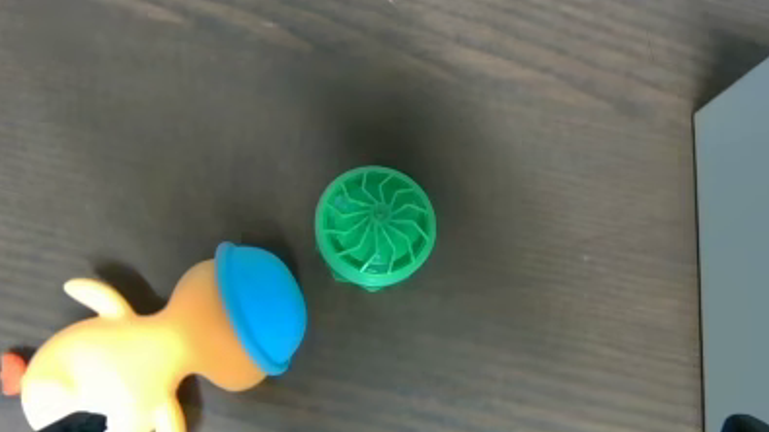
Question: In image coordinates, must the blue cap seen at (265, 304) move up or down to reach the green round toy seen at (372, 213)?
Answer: Up.

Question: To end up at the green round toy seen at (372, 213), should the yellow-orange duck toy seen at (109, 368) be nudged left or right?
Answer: Right.

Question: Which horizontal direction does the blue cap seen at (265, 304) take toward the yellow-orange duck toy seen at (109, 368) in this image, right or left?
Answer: Left.

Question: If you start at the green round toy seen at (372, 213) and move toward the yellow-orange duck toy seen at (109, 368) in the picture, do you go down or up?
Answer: Down.

